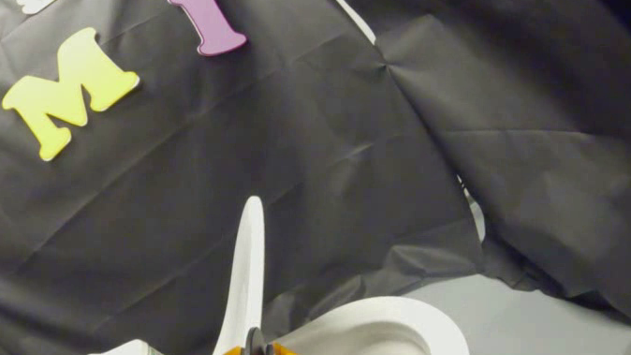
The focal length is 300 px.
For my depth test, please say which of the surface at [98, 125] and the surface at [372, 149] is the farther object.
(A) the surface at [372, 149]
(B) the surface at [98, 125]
(A) the surface at [372, 149]
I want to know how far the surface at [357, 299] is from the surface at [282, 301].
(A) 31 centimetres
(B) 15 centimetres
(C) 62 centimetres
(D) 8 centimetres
(A) 31 centimetres
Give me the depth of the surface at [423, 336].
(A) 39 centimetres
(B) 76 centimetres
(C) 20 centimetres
(A) 39 centimetres
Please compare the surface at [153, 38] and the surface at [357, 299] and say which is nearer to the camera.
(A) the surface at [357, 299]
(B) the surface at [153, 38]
(B) the surface at [153, 38]
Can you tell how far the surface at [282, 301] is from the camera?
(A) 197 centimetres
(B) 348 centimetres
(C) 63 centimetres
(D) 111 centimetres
(D) 111 centimetres
